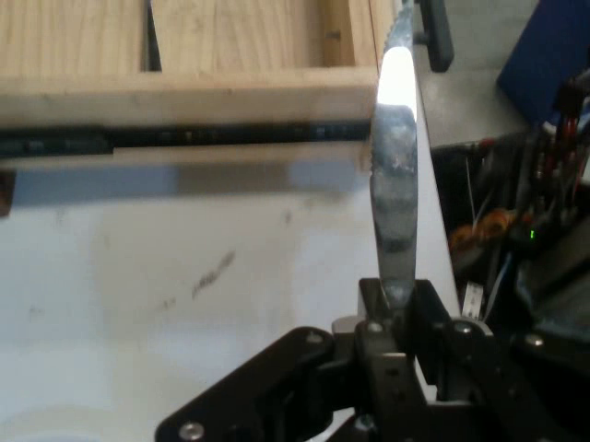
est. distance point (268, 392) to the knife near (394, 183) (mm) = 84
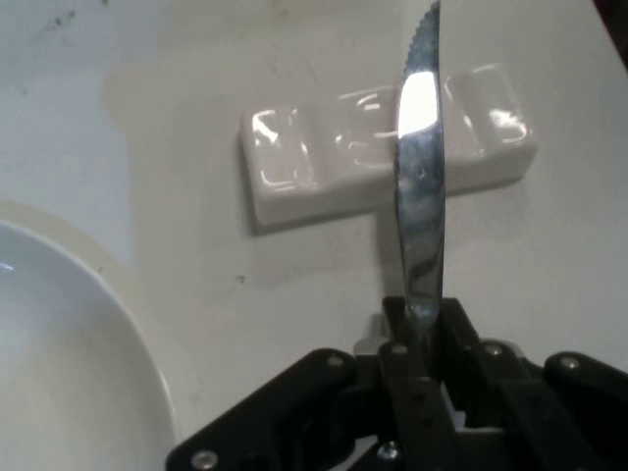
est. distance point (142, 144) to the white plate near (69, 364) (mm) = 90
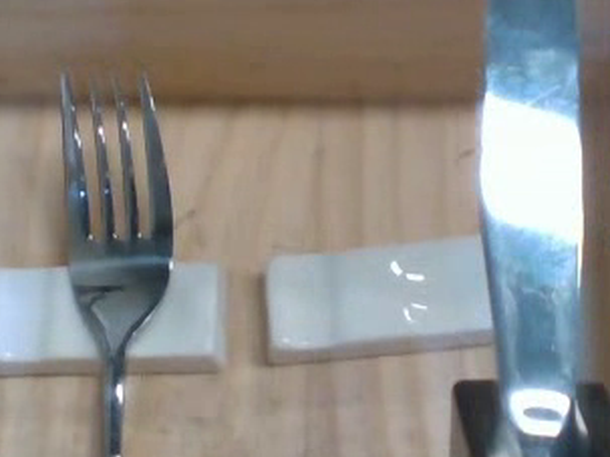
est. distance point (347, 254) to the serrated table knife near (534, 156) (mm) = 207
